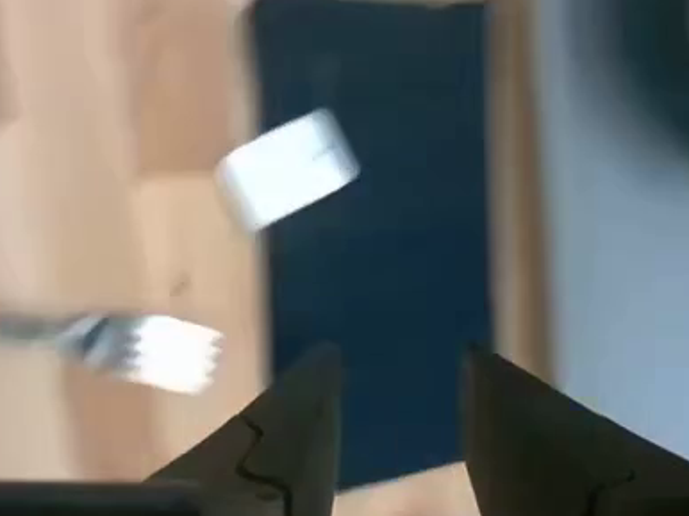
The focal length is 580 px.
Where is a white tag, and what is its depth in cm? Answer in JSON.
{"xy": [286, 168], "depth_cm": 25.4}
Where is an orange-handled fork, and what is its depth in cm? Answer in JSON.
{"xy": [99, 334], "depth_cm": 24.8}
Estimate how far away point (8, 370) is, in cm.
24.0
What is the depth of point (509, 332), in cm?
30.9
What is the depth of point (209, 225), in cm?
26.0
